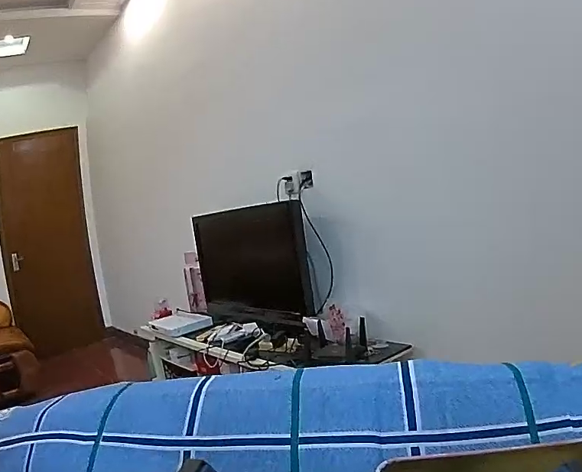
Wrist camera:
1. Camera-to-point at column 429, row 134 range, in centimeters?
141 cm
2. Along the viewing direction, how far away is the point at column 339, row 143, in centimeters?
171 cm
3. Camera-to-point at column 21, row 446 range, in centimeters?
33 cm
